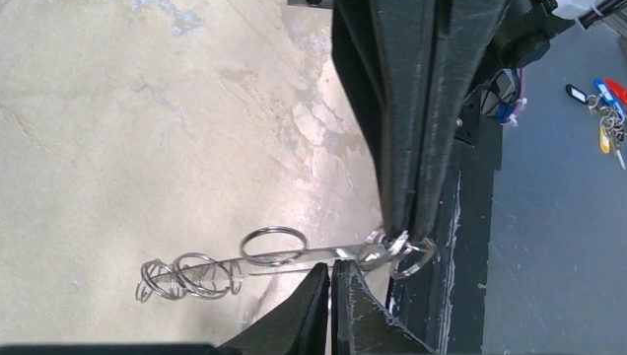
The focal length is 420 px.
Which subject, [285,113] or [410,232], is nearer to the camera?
[410,232]

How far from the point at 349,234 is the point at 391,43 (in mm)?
297

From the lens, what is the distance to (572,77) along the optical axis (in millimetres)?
619

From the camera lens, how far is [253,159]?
374 millimetres

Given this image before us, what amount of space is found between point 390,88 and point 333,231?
28.5cm

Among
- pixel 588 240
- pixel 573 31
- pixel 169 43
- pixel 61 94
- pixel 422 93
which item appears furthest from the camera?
pixel 573 31

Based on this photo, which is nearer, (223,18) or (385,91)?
(385,91)

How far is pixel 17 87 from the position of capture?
321 millimetres

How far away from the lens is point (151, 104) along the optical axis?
355 millimetres

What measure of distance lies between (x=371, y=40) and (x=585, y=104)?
2.072 feet

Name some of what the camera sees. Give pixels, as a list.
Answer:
- thin silver wire keyring [413,259]
- small silvery metal keys [305,255]

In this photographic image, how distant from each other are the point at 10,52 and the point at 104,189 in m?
0.117

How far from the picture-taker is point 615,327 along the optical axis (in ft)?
1.588

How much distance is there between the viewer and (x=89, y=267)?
0.301m

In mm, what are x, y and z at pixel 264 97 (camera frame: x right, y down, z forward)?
(-43, -73, 399)

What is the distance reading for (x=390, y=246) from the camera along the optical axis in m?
0.124

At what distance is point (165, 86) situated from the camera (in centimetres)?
36.5

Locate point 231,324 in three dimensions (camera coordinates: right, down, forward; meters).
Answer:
(-0.061, 0.112, 0.323)
